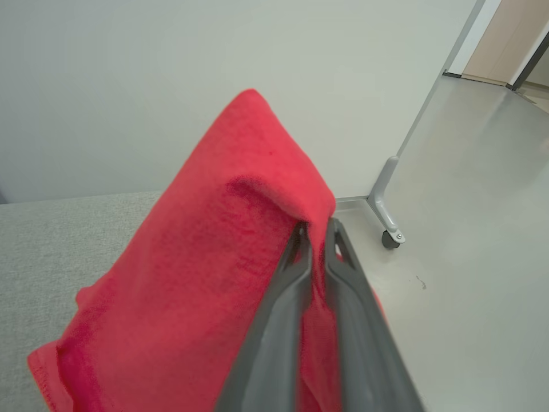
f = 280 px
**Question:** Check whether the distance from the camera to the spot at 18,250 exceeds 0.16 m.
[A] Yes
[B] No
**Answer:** [A]

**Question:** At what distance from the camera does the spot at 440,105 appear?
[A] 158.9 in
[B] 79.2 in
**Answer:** [B]

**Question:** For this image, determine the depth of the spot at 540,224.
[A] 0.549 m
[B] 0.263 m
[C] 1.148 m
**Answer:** [C]

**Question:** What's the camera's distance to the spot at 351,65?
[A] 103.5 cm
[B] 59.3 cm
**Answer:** [B]

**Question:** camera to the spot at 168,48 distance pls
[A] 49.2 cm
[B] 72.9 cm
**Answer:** [A]

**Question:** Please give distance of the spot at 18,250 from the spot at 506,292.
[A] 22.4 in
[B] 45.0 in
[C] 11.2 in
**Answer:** [B]

